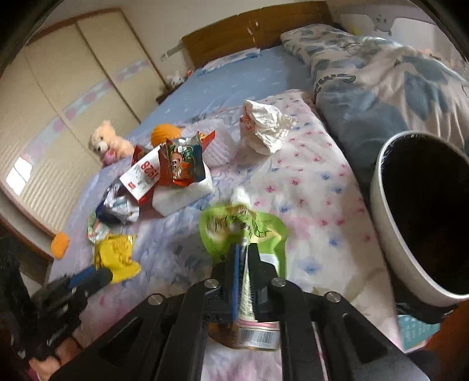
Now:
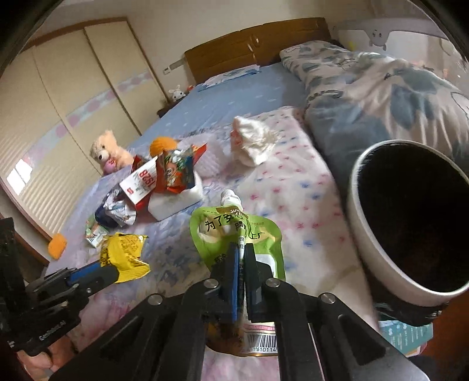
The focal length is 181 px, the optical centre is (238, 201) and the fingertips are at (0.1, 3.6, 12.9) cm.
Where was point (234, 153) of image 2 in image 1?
[245, 139]
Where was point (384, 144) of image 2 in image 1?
[404, 135]
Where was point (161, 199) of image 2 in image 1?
[167, 193]
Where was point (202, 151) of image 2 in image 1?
[210, 138]
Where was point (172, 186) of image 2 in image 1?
[178, 179]
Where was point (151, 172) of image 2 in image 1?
[153, 163]
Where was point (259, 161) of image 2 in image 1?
[275, 148]
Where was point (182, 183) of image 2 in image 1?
[190, 175]
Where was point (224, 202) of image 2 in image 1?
[232, 201]
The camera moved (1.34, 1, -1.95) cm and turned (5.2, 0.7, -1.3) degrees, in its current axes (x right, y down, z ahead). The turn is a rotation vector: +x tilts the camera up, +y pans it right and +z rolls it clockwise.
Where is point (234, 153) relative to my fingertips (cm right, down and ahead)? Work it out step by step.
In image 1: (245, 139)
Lens distortion: small
Without the rotation = (245, 139) rotated by (-5.2, -0.7, 1.3) degrees = (244, 157)
Parallax in x = 244 − 234 = 10 px
Pixels from centre = 244 − 238 = 6 px
Depth = (focal length × move right − pixels from centre × move ahead) ÷ parallax = (181 × 1.34 − 6 × (-1.95)) ÷ 10 = (242.54 − (-11.7)) ÷ 10 = 254.24 ÷ 10 = 25.4 cm
Right of the camera ≈ -0.5 cm
Down from the camera ≈ -7.0 cm
Offset = (right, down, depth) − fingertips = (-0.5, -7.0, 25.4) − (0.1, 3.6, 12.9) = (-0.6, -10.6, 12.5) cm
Between the fingers? no
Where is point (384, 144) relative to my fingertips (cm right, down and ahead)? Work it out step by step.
In image 1: (404, 135)
Lens distortion: too large to triangulate
Depth ≈ 16.4 cm
Right of the camera ≈ 18.4 cm
Down from the camera ≈ -7.2 cm
Offset = (right, down, depth) − fingertips = (18.4, -7.2, 16.4) − (0.1, 3.6, 12.9) = (18.3, -10.8, 3.5) cm
Between the fingers? no
